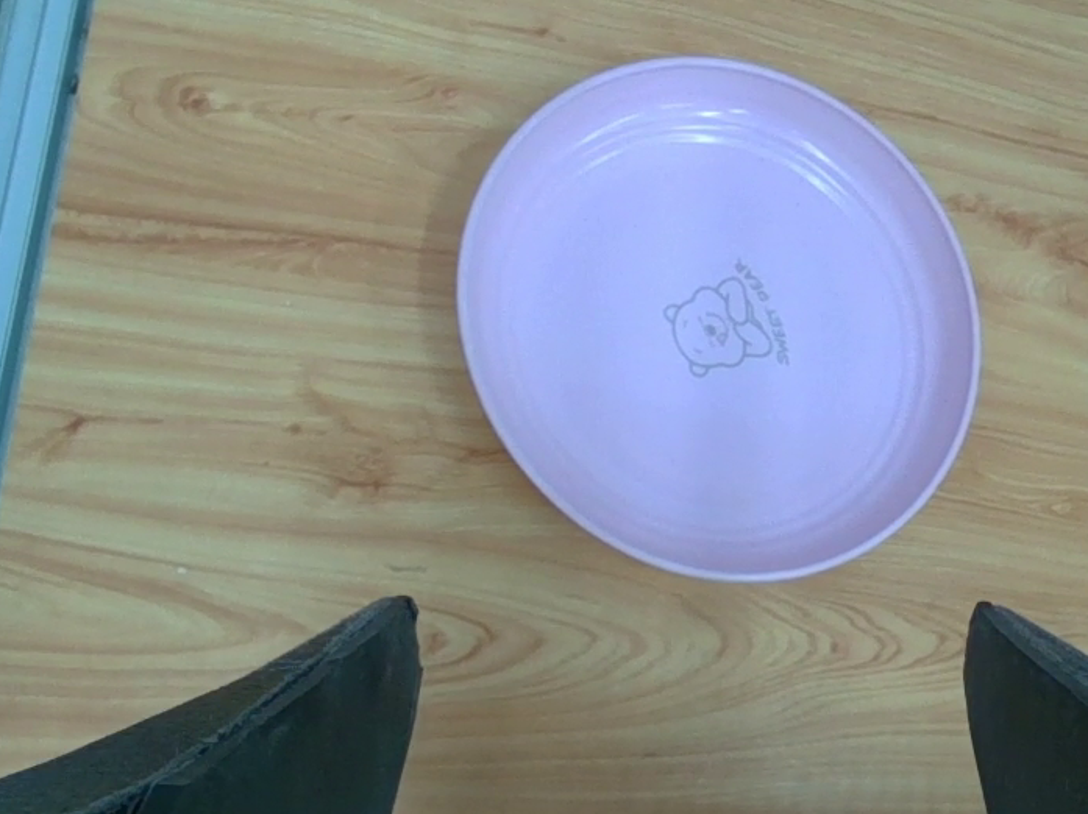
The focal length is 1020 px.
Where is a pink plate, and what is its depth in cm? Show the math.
Position in the image: (720, 314)
Edge pixels: (524, 124), (914, 513)
Size in the image = sqrt((914 - 524)^2 + (513 - 124)^2) = 551 px
Physical size: about 19.9 cm
Distance = focal length * physical size / size in the image = 1020 * 19.9 / 551 = 36.8 cm
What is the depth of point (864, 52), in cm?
43.8
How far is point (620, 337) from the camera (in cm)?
37.8
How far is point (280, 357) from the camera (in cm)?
35.0
